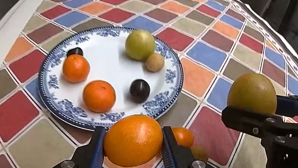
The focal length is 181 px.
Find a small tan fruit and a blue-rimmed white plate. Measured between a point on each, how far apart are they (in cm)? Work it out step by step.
Small tan fruit: pixel (155, 62), depth ≈ 26.8 cm
Blue-rimmed white plate: pixel (105, 65), depth ≈ 28.5 cm
Offset in the image plane ≈ 7.6 cm
Depth offset = 28.5 - 26.8 = 1.7 cm
Straight-line distance = √(offset in the image plane² + depth offset²) = √(7.6² + 1.7²) = 7.8 cm
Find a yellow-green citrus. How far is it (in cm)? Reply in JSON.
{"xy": [251, 94], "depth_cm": 12.6}
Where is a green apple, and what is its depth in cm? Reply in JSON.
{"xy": [140, 45], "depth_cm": 27.2}
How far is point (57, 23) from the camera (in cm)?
38.3
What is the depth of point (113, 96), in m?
0.21
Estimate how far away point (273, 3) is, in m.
1.19
